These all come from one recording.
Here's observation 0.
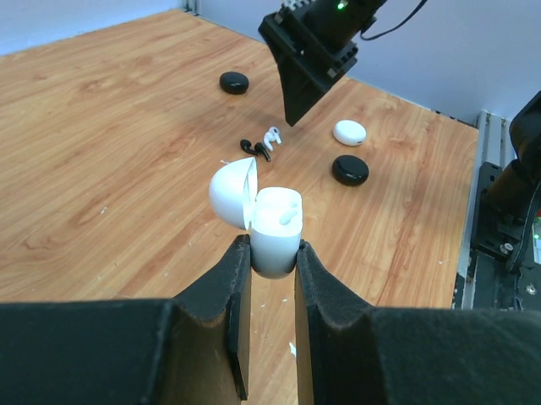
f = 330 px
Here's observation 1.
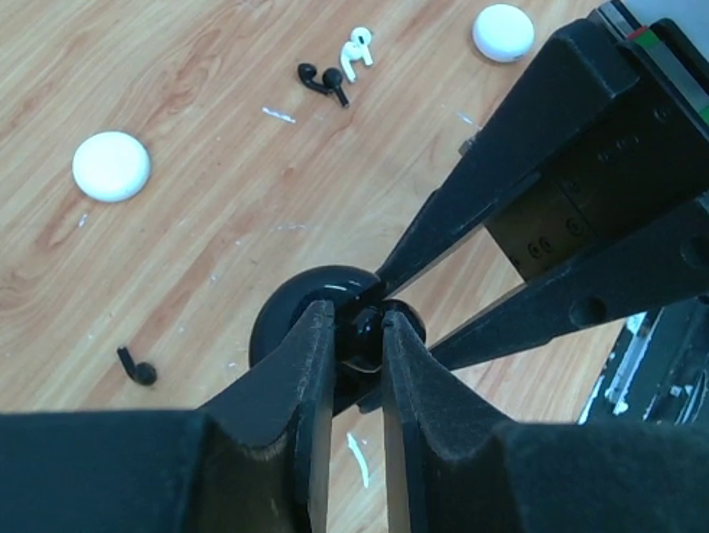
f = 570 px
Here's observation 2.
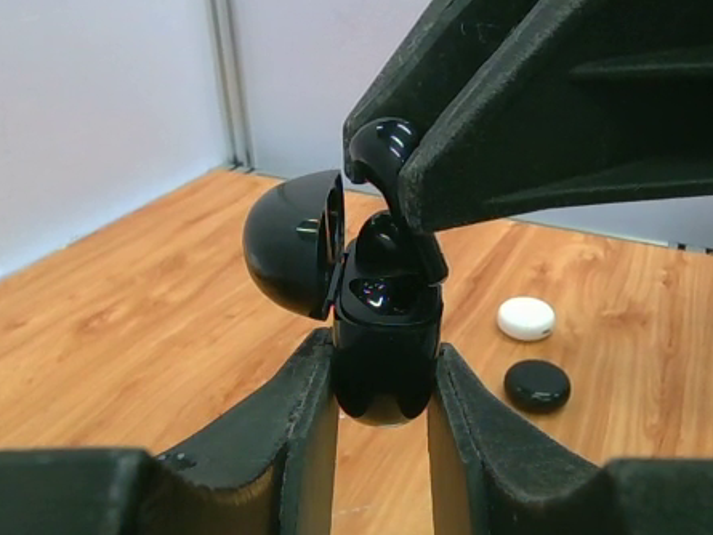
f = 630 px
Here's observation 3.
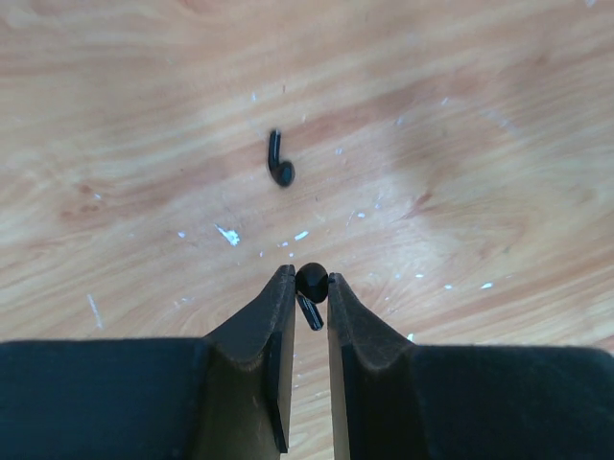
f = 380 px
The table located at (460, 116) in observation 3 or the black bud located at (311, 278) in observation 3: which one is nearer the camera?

That's the black bud.

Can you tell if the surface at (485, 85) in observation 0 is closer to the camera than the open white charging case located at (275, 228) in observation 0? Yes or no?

No

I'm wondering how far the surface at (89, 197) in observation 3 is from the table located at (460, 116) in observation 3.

Estimated: 22.1 centimetres.

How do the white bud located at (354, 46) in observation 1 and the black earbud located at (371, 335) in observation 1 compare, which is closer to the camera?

Closer: the black earbud

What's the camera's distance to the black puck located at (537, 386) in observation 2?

44.9 centimetres from the camera.

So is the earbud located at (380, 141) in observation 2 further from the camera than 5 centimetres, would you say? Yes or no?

Yes

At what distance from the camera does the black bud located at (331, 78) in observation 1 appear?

Around 42.4 centimetres.

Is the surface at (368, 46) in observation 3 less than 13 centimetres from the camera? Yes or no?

No

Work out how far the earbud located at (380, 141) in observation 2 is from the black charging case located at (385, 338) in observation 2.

My estimate is 3.6 centimetres.

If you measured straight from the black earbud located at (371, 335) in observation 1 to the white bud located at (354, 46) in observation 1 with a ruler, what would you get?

They're about 34.0 centimetres apart.

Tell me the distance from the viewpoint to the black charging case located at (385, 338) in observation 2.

The depth is 10.8 centimetres.

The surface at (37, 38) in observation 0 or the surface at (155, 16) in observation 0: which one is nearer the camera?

The surface at (37, 38) in observation 0 is nearer the lens.

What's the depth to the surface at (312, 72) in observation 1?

It's 42.6 centimetres away.

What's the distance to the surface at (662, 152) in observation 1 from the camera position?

I'd say 13.4 centimetres.

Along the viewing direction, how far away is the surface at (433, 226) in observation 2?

I'd say 10.5 centimetres.

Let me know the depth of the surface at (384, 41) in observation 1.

45.0 centimetres.

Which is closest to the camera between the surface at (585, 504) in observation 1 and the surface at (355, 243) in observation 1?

The surface at (585, 504) in observation 1 is closest.

